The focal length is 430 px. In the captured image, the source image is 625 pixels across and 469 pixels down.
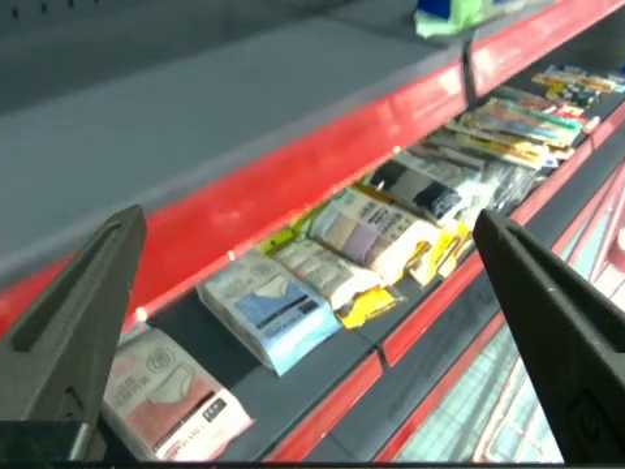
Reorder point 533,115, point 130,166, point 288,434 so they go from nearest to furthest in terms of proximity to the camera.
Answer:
point 130,166 < point 288,434 < point 533,115

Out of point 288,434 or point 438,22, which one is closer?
point 438,22

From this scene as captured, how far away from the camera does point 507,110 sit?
3.738 feet

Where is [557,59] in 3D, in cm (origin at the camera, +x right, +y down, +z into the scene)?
(76.2, -54.7, 141.8)

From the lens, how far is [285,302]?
0.63 metres

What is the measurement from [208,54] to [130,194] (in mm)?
197

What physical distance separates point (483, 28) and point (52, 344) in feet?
1.29

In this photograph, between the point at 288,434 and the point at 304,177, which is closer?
the point at 304,177

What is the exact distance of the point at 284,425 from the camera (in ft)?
1.80

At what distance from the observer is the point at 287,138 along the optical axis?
244mm

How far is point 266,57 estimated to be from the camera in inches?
13.23

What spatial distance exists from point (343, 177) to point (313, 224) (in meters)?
0.50

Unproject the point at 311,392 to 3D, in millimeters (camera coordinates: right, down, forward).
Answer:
(-3, 217, 586)

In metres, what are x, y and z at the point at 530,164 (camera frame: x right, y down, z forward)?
(0.465, -0.149, 0.967)

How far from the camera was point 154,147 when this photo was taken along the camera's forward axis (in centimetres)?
23.0

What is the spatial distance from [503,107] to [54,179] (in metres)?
1.17

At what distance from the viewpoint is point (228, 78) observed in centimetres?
30.4

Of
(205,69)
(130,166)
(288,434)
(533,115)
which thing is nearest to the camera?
(130,166)

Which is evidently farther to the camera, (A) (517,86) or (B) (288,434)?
(A) (517,86)

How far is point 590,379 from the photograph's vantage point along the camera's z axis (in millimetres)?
86

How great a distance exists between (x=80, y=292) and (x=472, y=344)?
1128 mm

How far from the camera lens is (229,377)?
58.9 centimetres

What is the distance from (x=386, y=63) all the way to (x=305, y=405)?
1.440 ft
